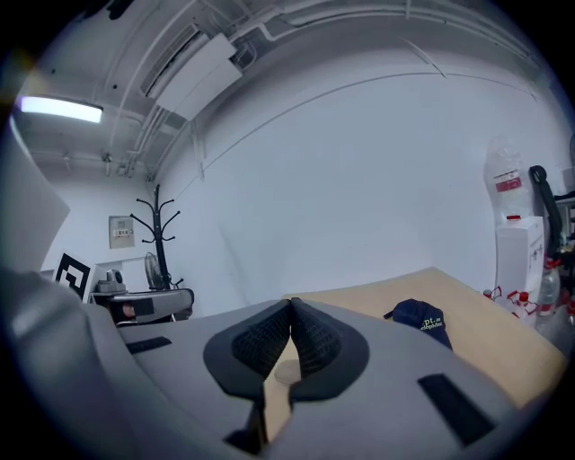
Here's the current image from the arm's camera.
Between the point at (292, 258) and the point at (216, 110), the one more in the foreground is the point at (292, 258).
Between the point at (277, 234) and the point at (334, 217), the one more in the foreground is the point at (334, 217).
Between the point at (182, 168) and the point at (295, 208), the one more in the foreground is the point at (295, 208).
